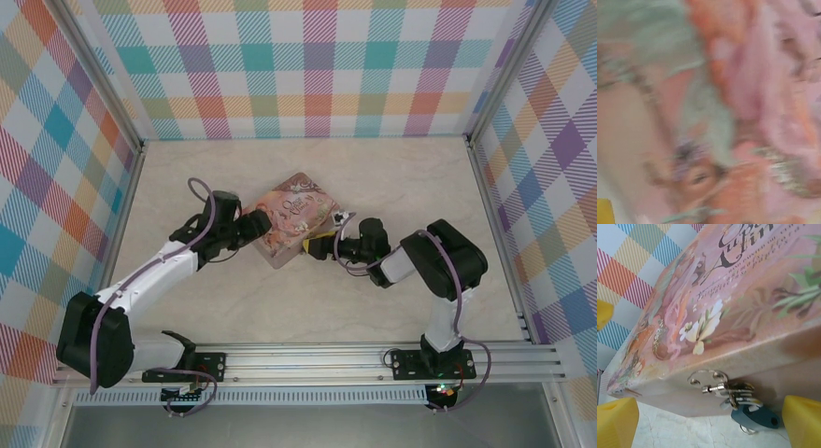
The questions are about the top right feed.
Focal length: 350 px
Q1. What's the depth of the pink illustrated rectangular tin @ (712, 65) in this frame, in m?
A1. 0.14 metres

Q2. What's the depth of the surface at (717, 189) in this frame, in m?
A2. 0.14 metres

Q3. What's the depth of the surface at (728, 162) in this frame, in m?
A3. 0.15 metres

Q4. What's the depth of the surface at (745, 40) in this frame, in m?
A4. 0.15 metres

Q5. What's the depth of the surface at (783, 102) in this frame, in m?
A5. 0.17 metres

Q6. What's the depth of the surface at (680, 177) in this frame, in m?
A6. 0.13 metres

